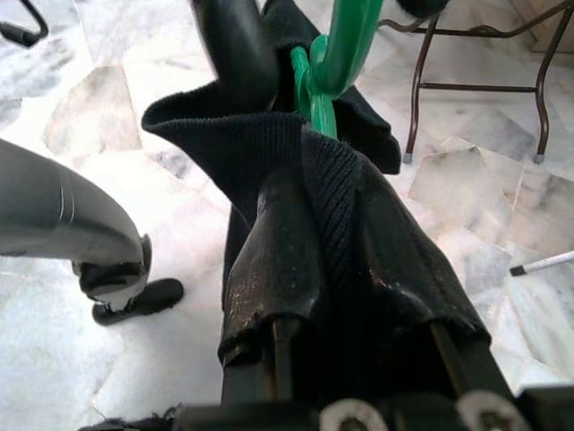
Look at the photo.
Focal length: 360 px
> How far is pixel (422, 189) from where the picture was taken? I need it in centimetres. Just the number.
106.2
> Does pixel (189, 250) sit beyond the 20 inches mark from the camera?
yes
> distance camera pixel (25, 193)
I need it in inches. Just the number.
11.6
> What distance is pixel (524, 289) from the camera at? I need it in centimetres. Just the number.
95.7
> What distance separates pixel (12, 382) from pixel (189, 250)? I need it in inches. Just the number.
17.6
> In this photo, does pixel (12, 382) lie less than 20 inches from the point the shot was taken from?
no
